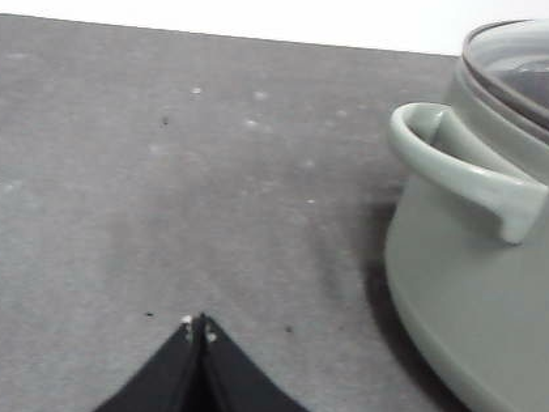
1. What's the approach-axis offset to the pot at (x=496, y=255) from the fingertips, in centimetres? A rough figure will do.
Approx. 9 cm.
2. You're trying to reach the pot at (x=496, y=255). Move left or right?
Right.
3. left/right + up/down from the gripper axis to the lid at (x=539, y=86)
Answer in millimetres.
Right: 179 mm and up: 26 mm.
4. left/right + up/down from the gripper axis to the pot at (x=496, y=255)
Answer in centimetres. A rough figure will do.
Right: 11 cm and down: 2 cm.
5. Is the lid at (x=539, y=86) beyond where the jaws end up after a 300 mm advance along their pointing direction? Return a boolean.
False
